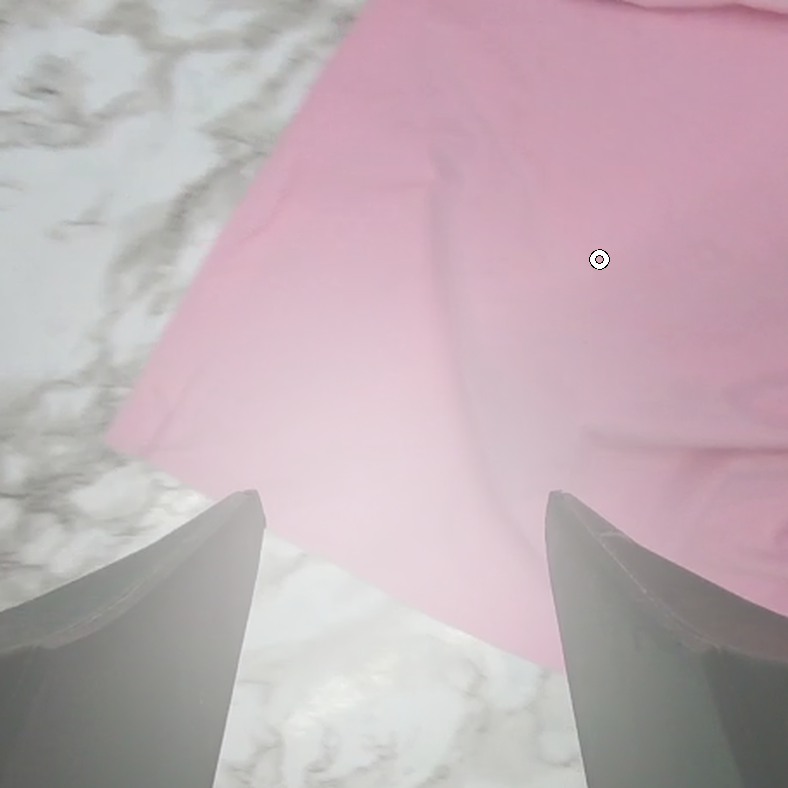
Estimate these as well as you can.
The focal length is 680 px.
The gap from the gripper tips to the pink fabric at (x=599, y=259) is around 20cm.
